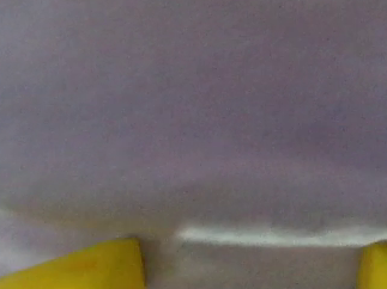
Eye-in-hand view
The arm brings its fingertips to the purple cloth at 298,237 by translating the gripper 9 mm to the right, 7 mm up and 0 mm forward.
